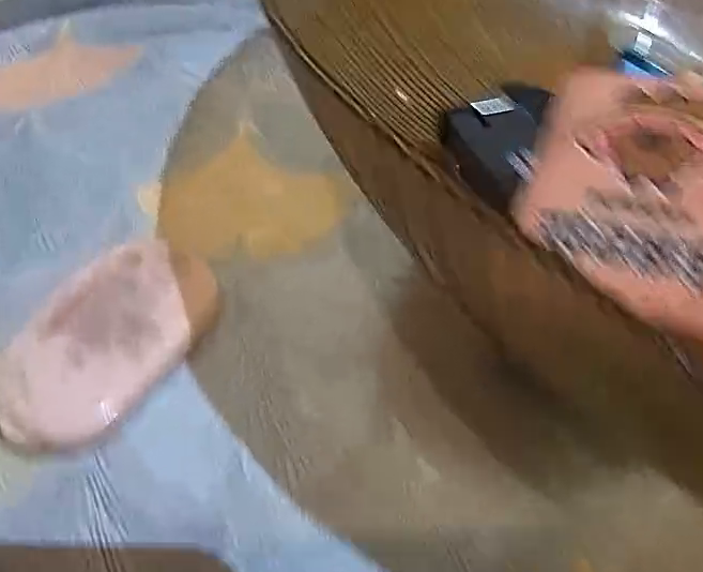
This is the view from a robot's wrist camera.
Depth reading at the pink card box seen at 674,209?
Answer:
9.6 centimetres
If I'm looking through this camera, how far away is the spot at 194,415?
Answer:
13.0 centimetres
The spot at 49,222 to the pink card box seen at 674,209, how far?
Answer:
14.3 centimetres
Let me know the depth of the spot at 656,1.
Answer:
21.6 centimetres
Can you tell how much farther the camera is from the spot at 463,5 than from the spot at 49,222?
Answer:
4.9 centimetres
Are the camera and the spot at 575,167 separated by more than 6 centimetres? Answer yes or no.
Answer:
yes
